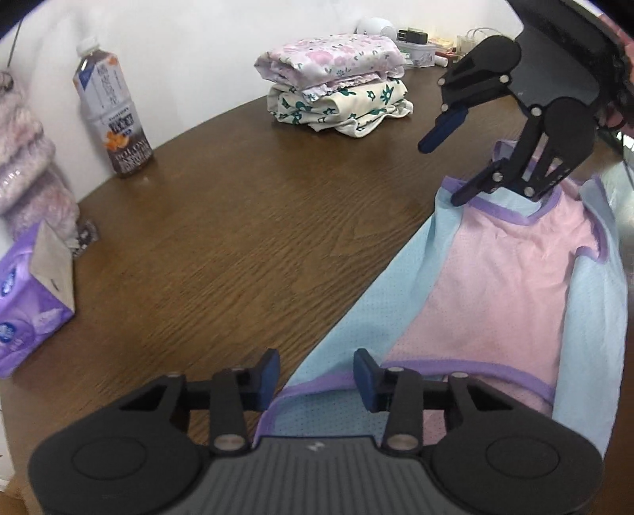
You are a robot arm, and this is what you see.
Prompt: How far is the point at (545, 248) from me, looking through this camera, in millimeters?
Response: ~205 mm

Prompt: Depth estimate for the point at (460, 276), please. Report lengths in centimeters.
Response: ~19.7 cm

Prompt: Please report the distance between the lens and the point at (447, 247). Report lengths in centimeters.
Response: ~20.9 cm

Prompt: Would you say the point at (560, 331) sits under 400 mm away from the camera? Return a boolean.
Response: true

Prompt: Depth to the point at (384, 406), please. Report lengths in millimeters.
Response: ~101 mm

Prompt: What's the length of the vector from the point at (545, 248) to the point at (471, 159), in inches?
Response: ~5.8 in

